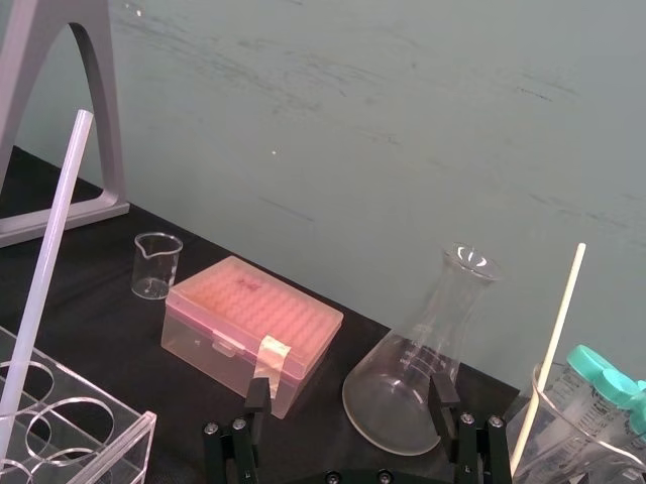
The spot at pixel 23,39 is 17.6 centimeters above the table.
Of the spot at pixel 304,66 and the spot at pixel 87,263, the spot at pixel 87,263 is lower.
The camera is 23.8 centimeters above the table.
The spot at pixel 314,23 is 27.2 centimeters above the table.
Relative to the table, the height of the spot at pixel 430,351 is 8.1 centimeters.
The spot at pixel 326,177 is 5.6 centimeters above the table.
